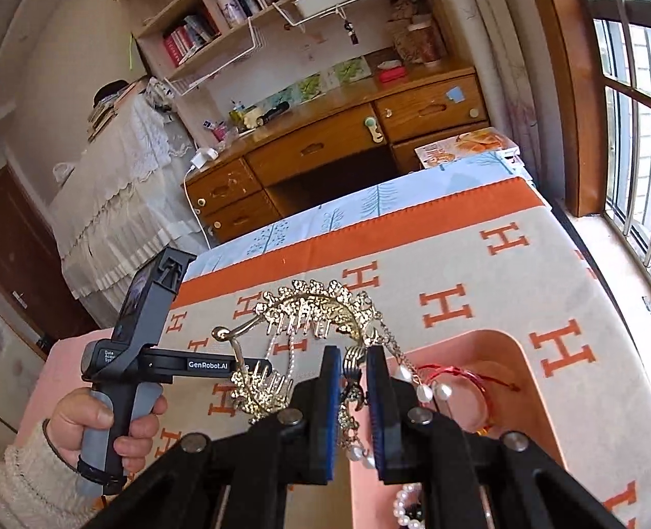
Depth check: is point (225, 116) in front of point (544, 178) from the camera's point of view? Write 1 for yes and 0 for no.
0
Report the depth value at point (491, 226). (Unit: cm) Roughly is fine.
33 centimeters.
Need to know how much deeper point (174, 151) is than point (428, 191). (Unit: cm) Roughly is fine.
83 centimeters.
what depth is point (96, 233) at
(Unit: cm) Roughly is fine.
143 centimeters.
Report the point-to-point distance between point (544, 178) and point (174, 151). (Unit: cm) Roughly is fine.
152 centimeters.
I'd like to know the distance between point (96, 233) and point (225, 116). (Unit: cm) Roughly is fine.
97 centimeters.
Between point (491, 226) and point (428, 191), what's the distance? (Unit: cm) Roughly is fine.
14 centimeters.
